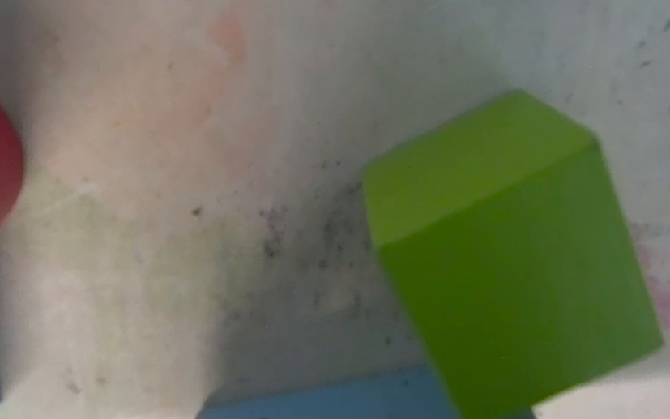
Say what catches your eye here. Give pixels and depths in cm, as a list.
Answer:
- green wooden cube (506,257): 6.8 cm

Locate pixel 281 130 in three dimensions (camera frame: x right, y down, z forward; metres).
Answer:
(-0.009, -0.013, 0.091)

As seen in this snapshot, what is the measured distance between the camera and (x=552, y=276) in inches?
2.71

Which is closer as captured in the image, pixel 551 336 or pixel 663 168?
pixel 551 336

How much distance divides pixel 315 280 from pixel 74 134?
4.7 centimetres

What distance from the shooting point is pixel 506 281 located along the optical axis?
0.069 meters

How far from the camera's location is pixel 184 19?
84 mm

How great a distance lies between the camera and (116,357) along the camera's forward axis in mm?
105

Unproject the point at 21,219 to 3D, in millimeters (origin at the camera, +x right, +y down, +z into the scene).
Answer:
(-53, 1, 94)

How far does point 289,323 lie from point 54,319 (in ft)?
0.138

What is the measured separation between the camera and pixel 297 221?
97 mm

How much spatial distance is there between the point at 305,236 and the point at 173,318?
0.093ft

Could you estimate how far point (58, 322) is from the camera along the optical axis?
0.335ft

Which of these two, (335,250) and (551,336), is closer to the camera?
(551,336)

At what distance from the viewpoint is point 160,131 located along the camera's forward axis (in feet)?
0.296

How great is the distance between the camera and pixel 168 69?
0.087 meters
